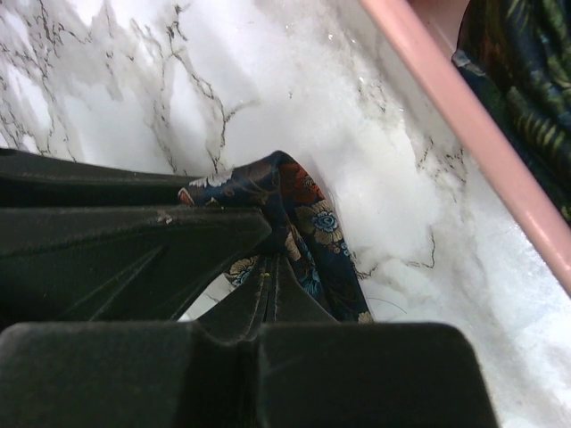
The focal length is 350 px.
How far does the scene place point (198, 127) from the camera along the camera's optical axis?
168mm

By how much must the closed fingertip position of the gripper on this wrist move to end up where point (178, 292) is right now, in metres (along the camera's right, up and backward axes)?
(-0.031, -0.006, 0.032)

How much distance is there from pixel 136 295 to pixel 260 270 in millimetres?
41

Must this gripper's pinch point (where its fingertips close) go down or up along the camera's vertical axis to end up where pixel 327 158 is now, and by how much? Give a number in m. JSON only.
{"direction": "up", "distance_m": 0.044}

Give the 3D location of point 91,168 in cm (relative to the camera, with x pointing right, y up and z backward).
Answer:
(-6.3, 1.5, -11.2)

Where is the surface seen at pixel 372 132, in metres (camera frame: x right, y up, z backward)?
(0.034, 0.033, -0.140)

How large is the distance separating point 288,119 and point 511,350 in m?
0.13

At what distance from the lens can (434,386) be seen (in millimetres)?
30

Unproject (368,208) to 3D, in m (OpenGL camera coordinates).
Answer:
(0.034, 0.003, -0.148)

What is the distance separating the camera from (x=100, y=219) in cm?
9.5

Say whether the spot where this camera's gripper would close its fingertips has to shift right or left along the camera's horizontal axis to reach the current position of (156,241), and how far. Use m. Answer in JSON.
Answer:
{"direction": "left", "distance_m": 0.032}

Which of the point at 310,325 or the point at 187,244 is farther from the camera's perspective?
the point at 187,244

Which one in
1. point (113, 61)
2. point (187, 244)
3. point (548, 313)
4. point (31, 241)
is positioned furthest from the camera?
point (113, 61)

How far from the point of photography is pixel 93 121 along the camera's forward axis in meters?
0.19

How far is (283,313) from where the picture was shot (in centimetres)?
8.5

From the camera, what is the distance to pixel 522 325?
0.14m

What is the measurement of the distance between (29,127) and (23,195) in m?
0.14

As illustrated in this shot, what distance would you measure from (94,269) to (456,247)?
12.8 centimetres

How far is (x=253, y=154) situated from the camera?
0.16 m

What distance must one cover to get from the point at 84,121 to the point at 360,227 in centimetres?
16.1

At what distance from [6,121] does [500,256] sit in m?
0.28

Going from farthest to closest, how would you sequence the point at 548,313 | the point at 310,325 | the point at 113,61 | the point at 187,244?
the point at 113,61
the point at 548,313
the point at 187,244
the point at 310,325

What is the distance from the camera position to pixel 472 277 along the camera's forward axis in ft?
0.46

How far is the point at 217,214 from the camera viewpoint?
11.1 centimetres

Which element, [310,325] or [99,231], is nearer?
[310,325]

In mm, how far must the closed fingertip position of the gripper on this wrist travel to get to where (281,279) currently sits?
37
